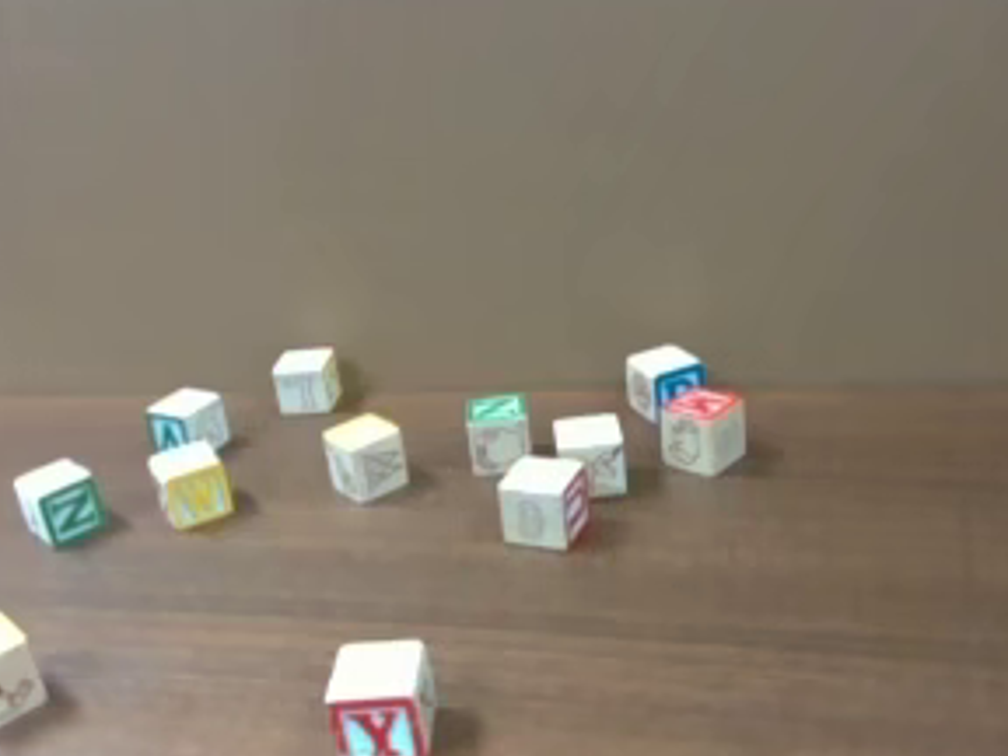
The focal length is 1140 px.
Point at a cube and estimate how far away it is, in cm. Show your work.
Pixel: (383, 677)
Edges: (327, 705), (435, 705)
Size in the image = 435 - 327 = 108 px
Actual size ~ 3.6 cm
Depth = focal length * actual size / size in the image = 1140 * 3.6 / 108 = 38.0 cm
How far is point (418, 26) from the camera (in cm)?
58.7
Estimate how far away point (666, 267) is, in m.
0.614
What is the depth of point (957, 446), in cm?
53.8
